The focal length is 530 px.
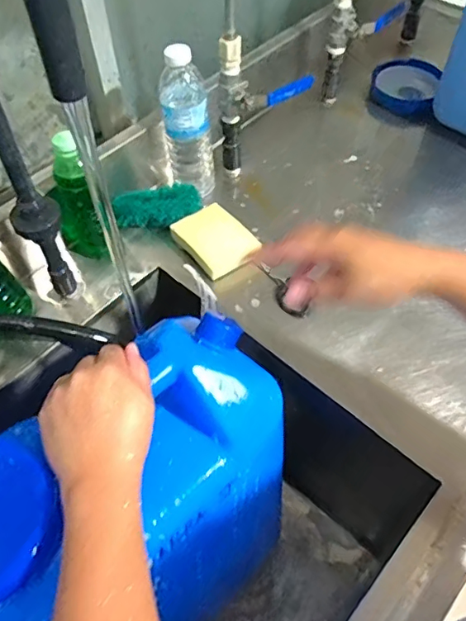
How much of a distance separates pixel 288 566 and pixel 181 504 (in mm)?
461

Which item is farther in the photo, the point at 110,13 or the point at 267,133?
the point at 267,133

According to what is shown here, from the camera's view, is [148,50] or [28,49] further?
[148,50]

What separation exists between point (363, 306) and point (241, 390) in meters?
0.12

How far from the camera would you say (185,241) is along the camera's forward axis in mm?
686

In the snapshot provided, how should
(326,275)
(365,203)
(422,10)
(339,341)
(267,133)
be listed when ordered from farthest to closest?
(422,10) → (267,133) → (365,203) → (339,341) → (326,275)

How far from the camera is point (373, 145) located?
0.86 metres

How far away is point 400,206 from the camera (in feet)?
2.45

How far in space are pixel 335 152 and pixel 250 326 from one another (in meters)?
0.40

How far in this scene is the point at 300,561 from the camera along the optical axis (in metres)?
0.82

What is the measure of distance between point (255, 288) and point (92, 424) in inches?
13.50

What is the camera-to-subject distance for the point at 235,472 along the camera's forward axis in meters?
0.46

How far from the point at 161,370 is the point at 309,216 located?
1.286 ft

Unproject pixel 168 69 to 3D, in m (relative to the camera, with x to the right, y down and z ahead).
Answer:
(-0.078, -0.293, 0.636)

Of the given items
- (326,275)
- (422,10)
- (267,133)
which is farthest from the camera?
(422,10)

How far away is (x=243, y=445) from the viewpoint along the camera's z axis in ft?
1.50

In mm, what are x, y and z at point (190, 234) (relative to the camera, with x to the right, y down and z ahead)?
(-56, -100, 686)

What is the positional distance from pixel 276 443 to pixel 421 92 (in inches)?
27.22

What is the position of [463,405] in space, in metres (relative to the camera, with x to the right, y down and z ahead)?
(0.255, 0.104, 0.581)

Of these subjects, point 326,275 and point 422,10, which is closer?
point 326,275

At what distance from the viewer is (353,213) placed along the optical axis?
73.5cm

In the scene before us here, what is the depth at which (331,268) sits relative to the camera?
42.5 cm

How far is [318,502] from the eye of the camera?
85.0 centimetres
